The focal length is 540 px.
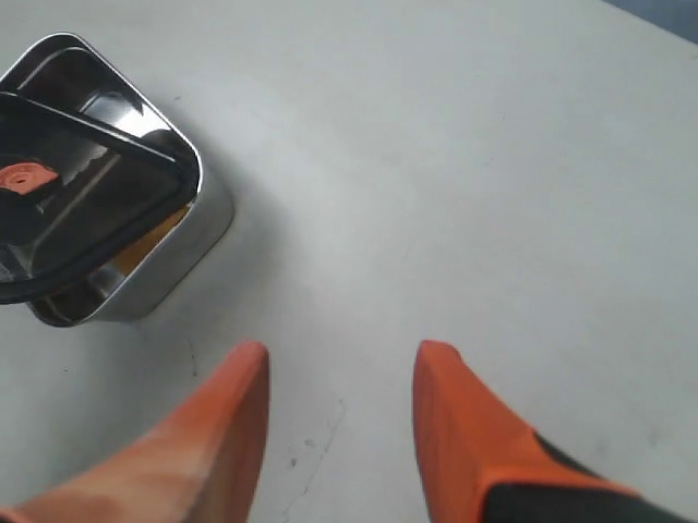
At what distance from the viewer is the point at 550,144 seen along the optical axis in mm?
345

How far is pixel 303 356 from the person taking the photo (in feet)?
1.16

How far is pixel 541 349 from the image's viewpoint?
311 millimetres

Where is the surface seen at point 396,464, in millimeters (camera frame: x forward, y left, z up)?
(317, -29, -133)

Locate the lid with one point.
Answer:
[88, 185]

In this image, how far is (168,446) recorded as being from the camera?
7.5cm

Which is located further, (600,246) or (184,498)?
(600,246)

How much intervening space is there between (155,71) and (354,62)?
0.18m

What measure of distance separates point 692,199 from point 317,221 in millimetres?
229

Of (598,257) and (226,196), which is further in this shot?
(226,196)

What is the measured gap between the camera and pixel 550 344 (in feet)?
1.02

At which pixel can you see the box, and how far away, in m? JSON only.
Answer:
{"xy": [188, 254], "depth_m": 0.382}

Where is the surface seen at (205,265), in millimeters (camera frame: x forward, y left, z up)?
(399, 105, -20)

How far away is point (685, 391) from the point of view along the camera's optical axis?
0.929ft

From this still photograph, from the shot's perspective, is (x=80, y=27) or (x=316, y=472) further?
(x=80, y=27)

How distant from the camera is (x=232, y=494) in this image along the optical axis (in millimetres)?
87

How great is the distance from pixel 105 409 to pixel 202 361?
0.270 ft

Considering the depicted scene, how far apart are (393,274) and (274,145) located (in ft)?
0.46

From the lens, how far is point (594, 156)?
0.33 m
